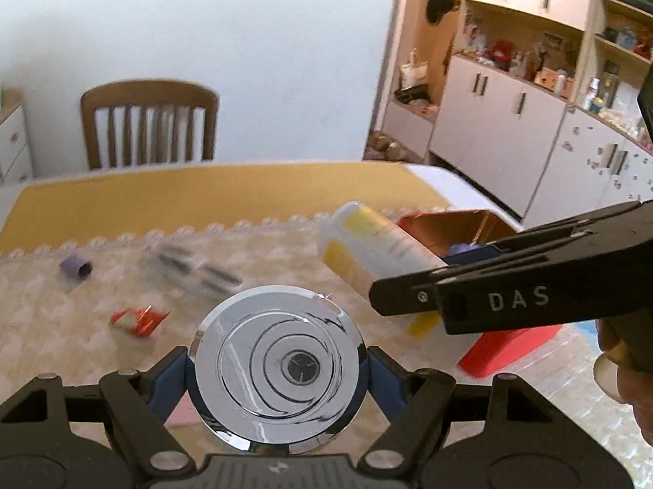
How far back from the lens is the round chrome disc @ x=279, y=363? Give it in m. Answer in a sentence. Along the camera's viewing axis, the round chrome disc @ x=279, y=363 is 0.13 m out.
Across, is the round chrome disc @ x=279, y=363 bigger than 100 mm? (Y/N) N.
